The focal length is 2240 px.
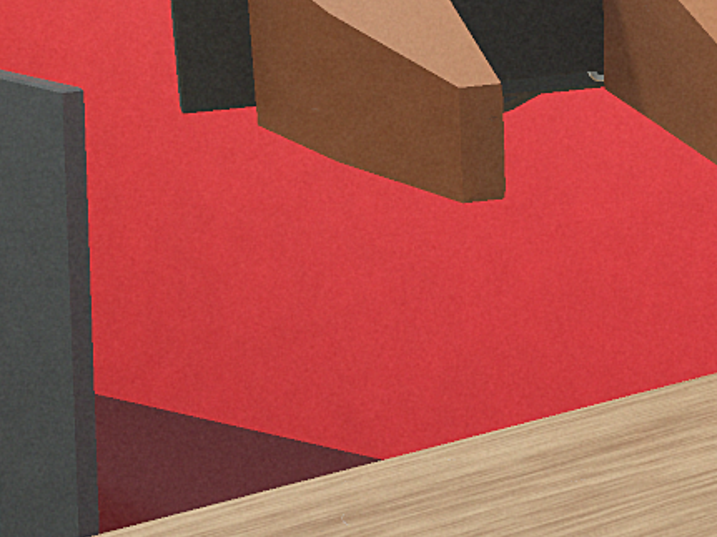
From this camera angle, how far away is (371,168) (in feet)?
1.075

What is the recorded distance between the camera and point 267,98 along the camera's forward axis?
0.360m

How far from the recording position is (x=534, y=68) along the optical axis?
371 millimetres

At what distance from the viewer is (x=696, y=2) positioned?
32.6cm

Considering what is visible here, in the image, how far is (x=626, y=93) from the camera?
361mm

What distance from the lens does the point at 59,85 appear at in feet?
9.030
